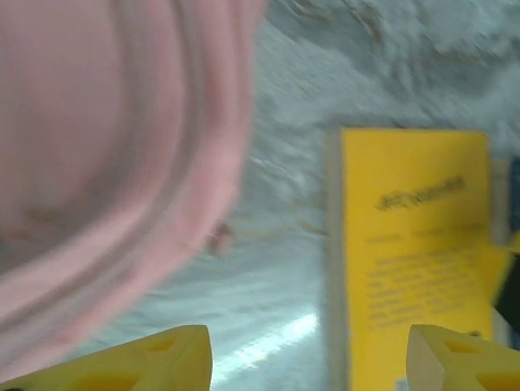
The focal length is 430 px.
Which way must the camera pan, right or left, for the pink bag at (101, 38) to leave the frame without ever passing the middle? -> right
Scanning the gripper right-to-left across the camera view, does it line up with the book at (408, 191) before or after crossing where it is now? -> before
